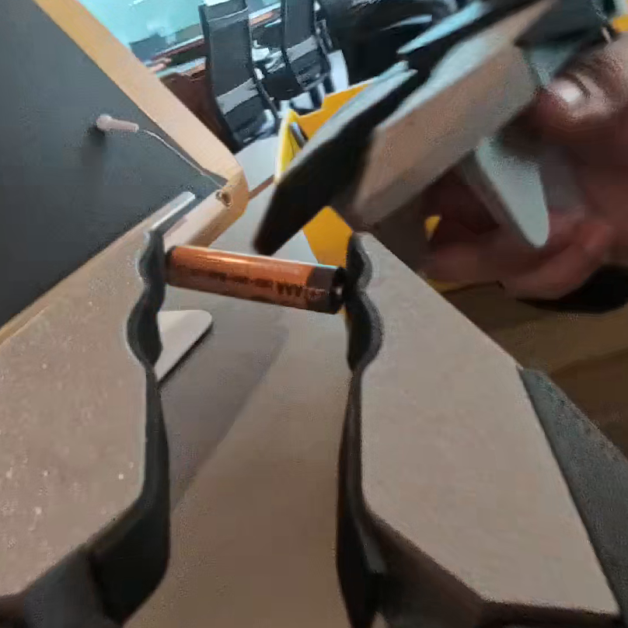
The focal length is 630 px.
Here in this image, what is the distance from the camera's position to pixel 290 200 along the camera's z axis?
0.587 ft

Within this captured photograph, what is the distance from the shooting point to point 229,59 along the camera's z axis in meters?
2.838

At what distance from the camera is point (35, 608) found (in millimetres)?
61

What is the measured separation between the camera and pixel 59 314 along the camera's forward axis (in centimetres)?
10.0

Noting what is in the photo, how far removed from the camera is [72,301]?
103 mm
